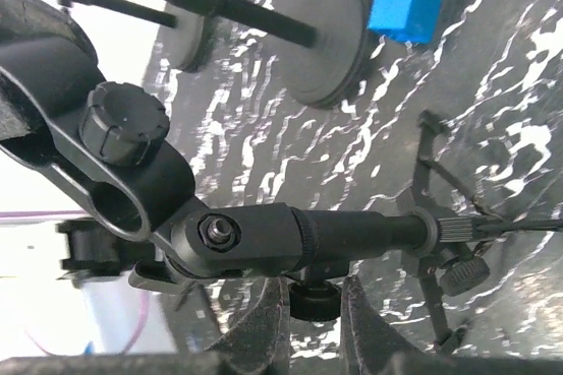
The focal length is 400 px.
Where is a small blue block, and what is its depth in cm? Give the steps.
Location: (406, 7)
Edges: (374, 1), (437, 15)
Size in the image = sqrt((437 - 374)**2 + (15 - 1)**2) = 65 px
Real size ~ 4.4 cm
Depth = focal length * real size / size in the image = 400 * 4.4 / 65 = 27.1 cm
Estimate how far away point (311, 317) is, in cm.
12.3
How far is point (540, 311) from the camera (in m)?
0.23
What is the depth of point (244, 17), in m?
0.28
